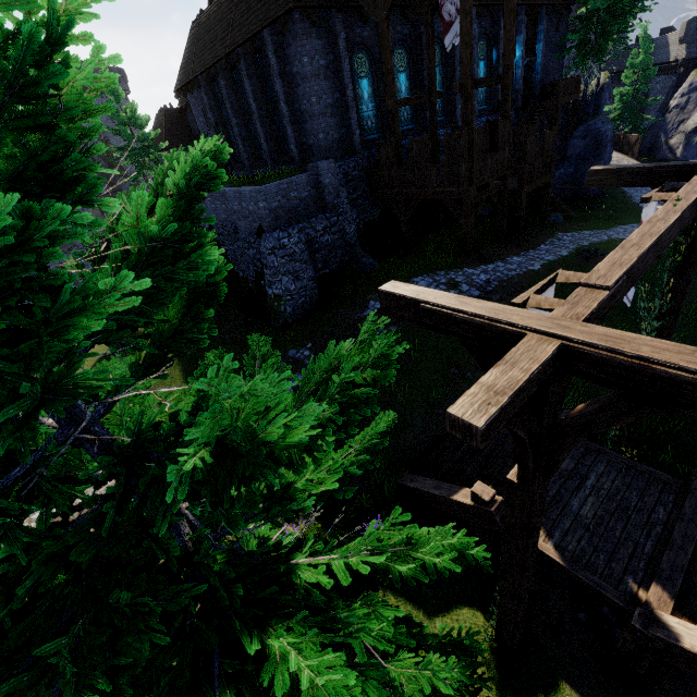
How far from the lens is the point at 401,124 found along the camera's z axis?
67.2ft

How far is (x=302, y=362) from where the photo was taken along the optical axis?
14195 millimetres

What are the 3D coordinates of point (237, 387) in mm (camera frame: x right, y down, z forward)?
(-482, 169, 1521)

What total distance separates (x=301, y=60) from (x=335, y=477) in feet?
61.9

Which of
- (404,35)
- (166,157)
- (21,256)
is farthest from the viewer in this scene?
(404,35)

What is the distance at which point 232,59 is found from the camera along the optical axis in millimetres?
19047

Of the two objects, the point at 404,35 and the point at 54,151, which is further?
the point at 404,35

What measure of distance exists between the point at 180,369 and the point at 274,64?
50.8 feet

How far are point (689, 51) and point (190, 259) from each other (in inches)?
2225

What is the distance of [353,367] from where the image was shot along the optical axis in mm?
2973

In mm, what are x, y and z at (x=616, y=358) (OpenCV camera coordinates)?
(1786, 69, 2318)

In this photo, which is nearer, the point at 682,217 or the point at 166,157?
the point at 166,157

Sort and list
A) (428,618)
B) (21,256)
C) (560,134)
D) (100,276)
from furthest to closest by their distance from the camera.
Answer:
(560,134), (428,618), (100,276), (21,256)

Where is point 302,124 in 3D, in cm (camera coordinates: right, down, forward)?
(-238, -1152, 1794)

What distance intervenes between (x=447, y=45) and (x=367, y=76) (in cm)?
431

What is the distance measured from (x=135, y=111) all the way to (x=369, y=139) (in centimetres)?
2047

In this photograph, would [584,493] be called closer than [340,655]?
No

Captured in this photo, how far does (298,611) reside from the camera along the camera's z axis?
2621 millimetres

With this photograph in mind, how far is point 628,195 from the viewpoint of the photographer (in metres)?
29.3

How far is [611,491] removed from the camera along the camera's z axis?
272 inches

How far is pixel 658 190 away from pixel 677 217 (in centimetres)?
190

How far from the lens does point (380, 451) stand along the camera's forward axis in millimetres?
9891

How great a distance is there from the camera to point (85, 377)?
172 cm
